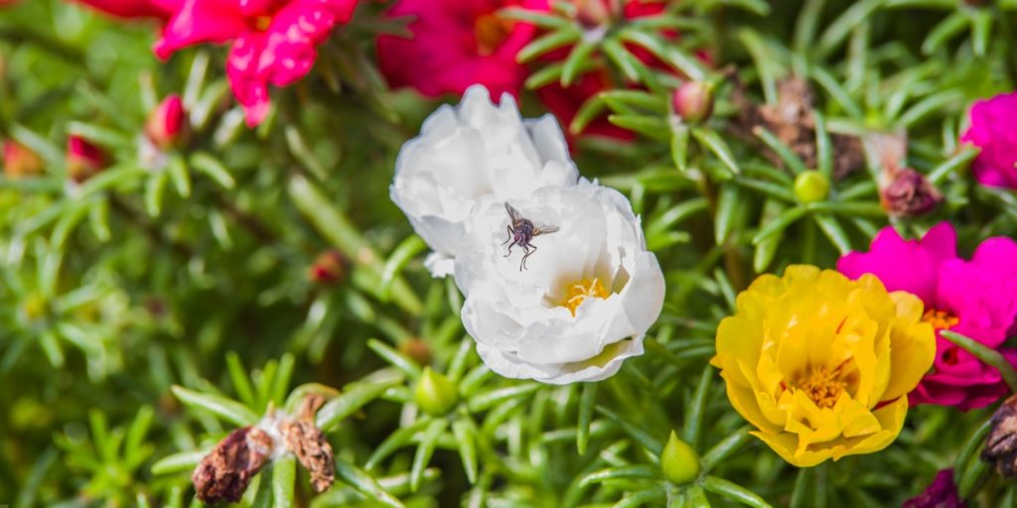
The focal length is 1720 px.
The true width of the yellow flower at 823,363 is 0.038 meters.
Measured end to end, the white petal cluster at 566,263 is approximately 0.055 meters.
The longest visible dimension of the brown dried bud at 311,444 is 0.017 meters.
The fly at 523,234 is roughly 0.010 meters across.
